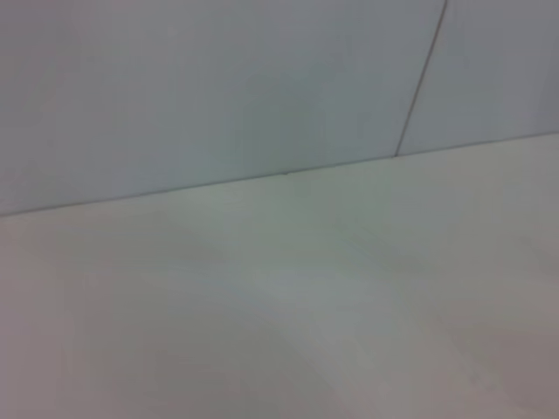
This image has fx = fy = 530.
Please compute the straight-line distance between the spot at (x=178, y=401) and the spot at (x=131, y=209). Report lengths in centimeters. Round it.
16cm
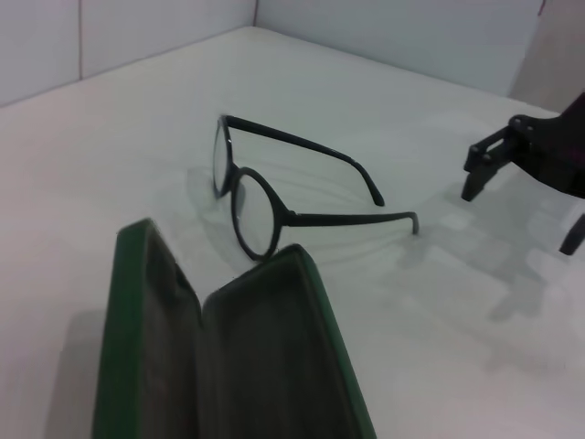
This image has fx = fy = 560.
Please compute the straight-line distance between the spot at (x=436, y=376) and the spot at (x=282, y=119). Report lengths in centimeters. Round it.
34cm
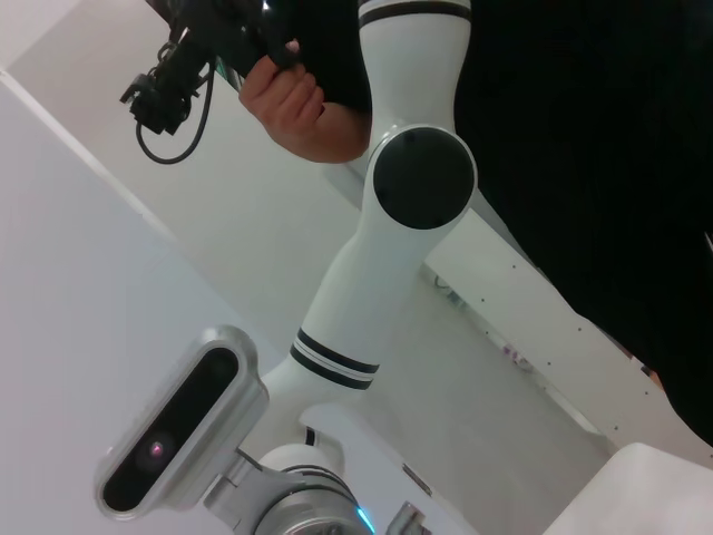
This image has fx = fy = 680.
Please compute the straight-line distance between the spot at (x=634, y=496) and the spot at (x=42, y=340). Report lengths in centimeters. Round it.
60cm
